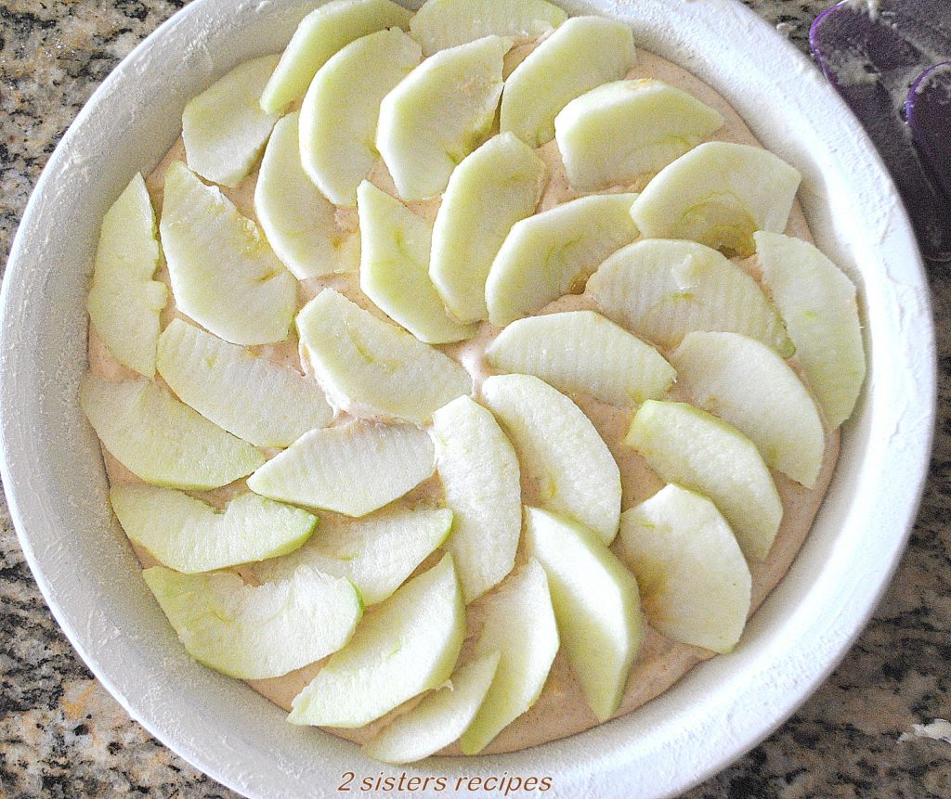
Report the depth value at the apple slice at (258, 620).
40.4 cm.
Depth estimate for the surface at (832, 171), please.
39.8 cm.
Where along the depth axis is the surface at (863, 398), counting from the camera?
39.8 cm.
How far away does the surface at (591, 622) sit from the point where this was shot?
38.3 cm.
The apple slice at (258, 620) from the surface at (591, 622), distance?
9.9 cm.
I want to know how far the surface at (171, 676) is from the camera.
40.2 cm.
